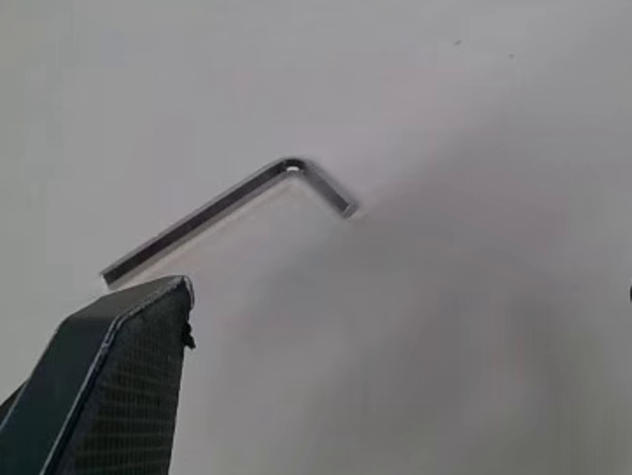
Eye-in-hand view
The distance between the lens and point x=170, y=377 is 9 cm.
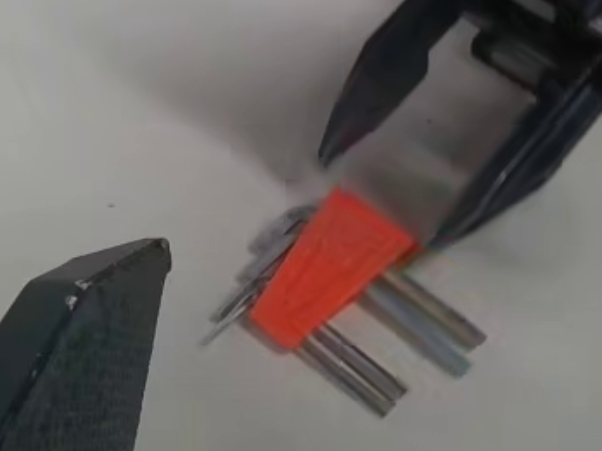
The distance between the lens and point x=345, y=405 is 18 cm.
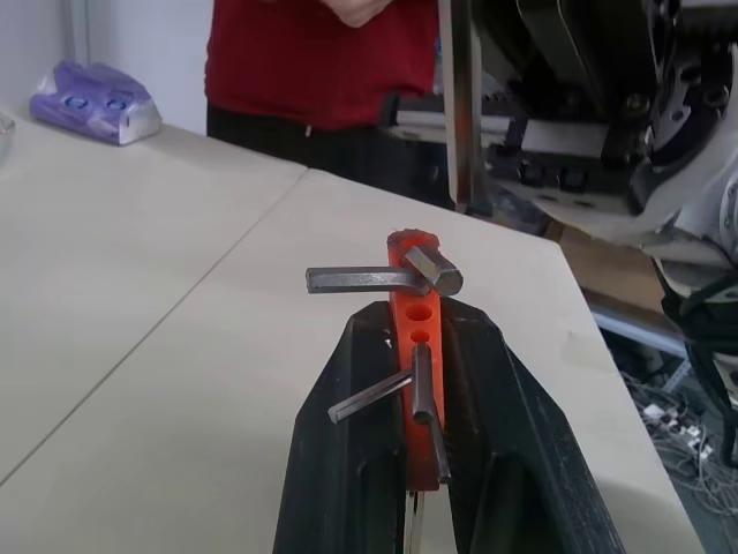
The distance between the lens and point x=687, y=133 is 12 cm.
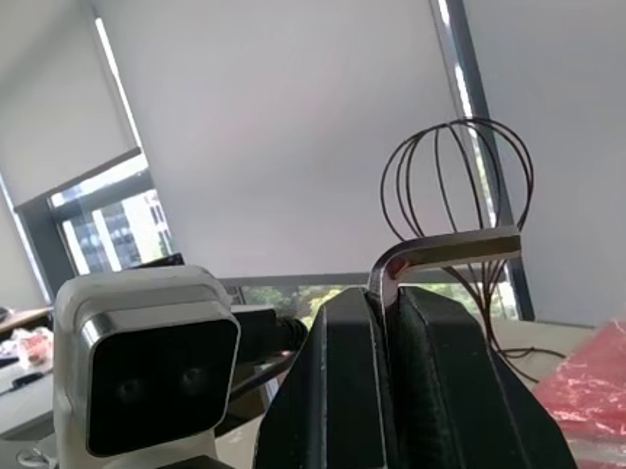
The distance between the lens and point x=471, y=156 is 90 cm.
